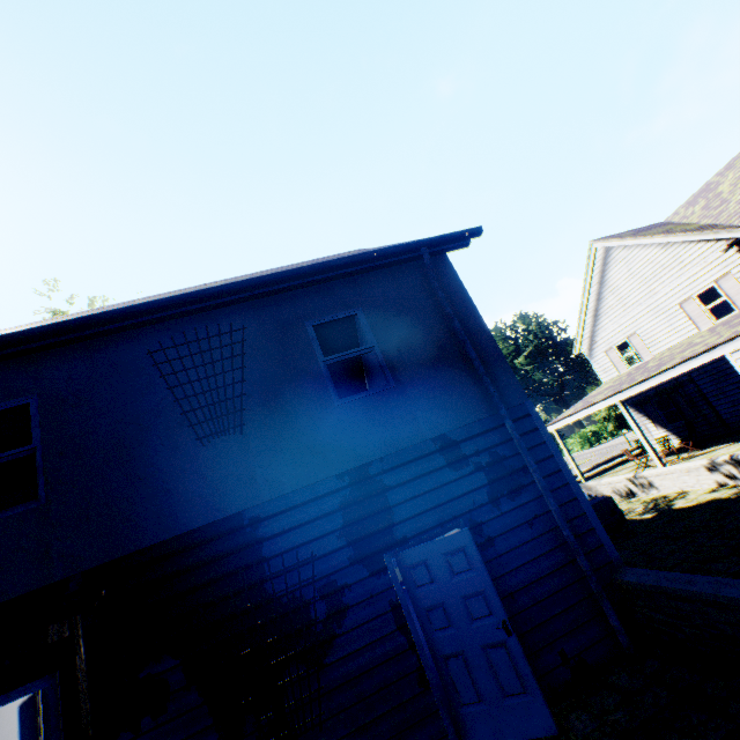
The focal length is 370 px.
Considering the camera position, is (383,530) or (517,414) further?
(517,414)

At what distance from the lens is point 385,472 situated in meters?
5.49

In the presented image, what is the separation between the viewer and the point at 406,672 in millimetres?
4551

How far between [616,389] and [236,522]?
17.6 meters

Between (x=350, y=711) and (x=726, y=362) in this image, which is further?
(x=726, y=362)

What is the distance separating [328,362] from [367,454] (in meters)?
1.64

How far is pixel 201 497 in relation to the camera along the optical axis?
505 centimetres

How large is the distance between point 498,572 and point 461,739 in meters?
1.94

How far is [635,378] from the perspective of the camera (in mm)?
16141

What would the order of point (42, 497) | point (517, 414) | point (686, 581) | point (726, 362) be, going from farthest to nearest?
point (726, 362) > point (517, 414) > point (42, 497) > point (686, 581)

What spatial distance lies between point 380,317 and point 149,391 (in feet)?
12.6

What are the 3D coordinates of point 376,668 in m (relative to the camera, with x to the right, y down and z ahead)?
(0.08, 3.66, 4.53)

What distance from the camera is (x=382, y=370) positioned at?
619 centimetres

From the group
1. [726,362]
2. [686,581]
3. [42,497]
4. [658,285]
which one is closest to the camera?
[686,581]

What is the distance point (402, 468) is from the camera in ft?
18.2

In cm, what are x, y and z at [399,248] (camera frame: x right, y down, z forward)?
(53, -221, 670)

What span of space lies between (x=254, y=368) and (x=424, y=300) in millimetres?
3251

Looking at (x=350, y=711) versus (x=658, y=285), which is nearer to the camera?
(x=350, y=711)

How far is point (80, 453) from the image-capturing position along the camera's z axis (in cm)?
509

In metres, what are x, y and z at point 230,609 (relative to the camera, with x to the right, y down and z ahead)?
(-1.73, 2.97, 4.59)

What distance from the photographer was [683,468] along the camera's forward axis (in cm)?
1269

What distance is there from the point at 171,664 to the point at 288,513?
6.65 ft

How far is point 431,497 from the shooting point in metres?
5.42
